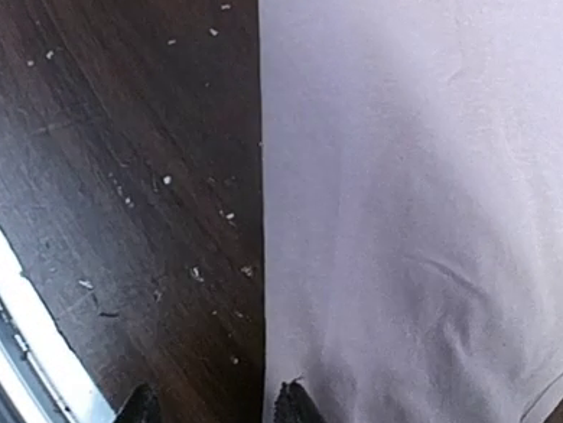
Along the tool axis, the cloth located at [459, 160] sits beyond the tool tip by 6.8 cm.
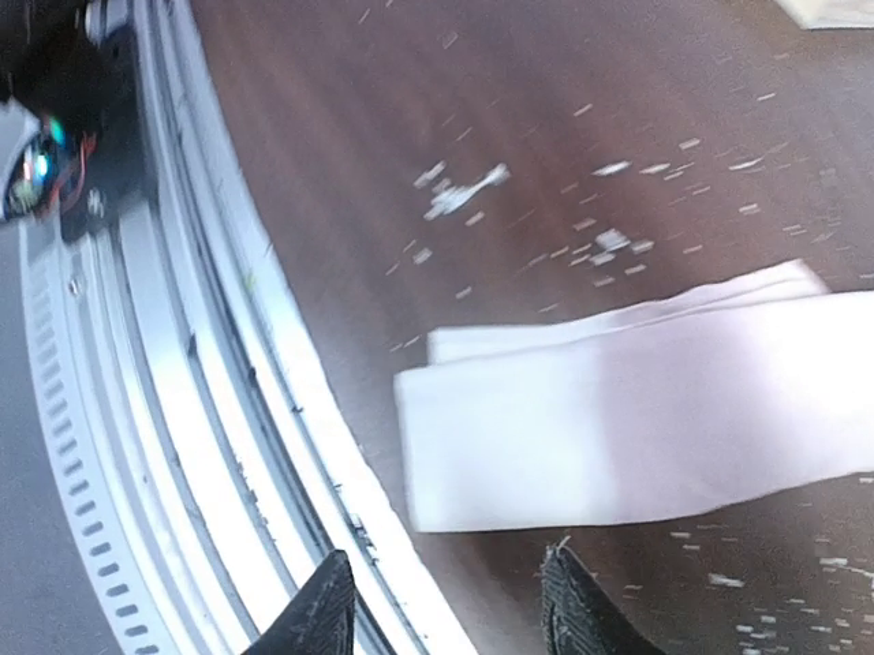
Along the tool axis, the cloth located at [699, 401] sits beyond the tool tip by 8.2 cm.
